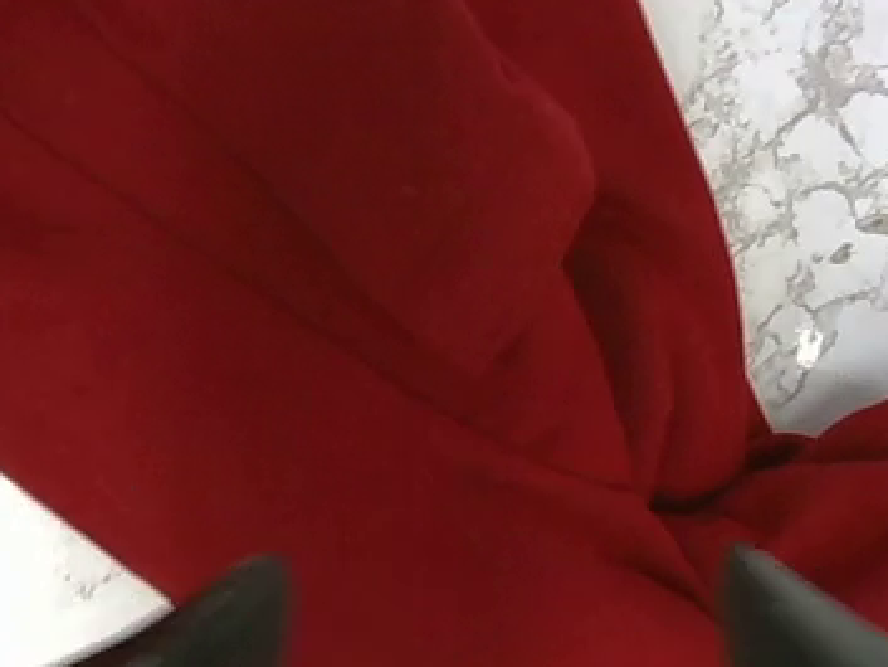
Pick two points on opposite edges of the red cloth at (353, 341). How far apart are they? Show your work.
Real span ≈ 19.2 cm
Edge pixels: (134, 567), (648, 39)
Span in the image = sqrt((648 - 134)^2 + (567 - 39)^2) = 737 px
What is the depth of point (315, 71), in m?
0.214
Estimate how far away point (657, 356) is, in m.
0.279
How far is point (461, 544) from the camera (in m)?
0.251
